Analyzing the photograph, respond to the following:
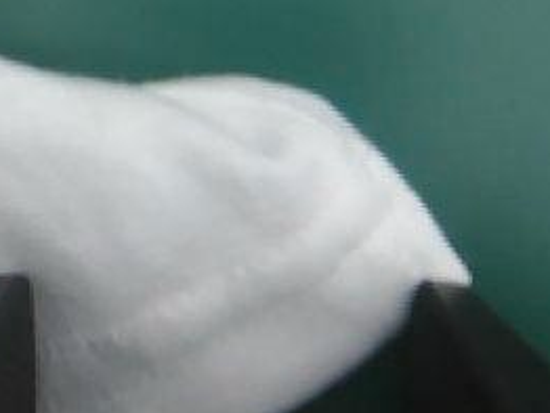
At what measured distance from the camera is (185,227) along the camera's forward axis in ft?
0.39

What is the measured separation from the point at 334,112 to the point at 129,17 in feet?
0.09

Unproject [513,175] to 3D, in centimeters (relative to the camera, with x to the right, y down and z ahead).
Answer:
(2.8, -0.4, 12.6)

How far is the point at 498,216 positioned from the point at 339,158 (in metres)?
0.02

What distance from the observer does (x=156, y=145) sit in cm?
11.8

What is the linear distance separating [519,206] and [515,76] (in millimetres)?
16

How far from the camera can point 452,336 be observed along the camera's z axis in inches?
4.22

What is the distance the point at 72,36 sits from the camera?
0.405 feet

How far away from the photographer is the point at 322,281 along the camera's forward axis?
0.401 ft

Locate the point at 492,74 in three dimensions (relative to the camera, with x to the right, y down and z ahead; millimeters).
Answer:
(26, -16, 124)

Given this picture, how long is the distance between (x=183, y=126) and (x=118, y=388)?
3.2cm

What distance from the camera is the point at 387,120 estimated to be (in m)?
0.12

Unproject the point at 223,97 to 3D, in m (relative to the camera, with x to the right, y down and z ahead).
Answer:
(-0.006, -0.013, 0.121)

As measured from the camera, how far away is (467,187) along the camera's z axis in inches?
4.98

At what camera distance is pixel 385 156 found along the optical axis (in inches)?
4.95

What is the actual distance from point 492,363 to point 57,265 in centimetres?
5.0

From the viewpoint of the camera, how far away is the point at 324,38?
12.3 centimetres

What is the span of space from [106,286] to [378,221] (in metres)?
0.03
